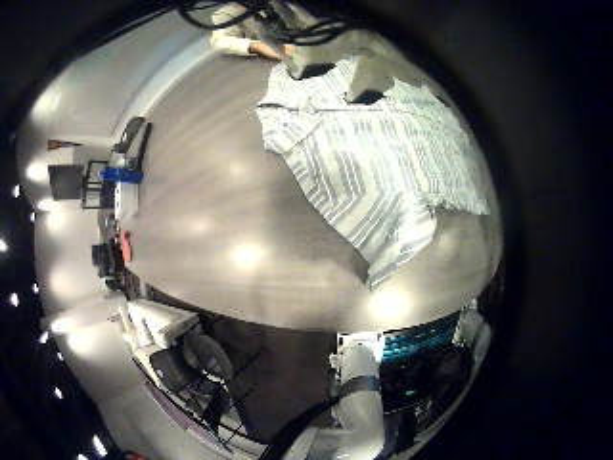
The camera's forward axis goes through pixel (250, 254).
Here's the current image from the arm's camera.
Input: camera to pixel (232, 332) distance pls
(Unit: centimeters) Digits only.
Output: 148.4
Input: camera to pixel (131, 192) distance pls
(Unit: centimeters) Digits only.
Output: 57.9
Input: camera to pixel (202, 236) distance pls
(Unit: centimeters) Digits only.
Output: 38.8
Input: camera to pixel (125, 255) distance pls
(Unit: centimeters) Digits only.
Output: 78.7
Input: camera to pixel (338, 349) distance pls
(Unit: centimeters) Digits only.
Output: 30.8
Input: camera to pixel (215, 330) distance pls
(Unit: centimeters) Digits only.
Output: 162.4
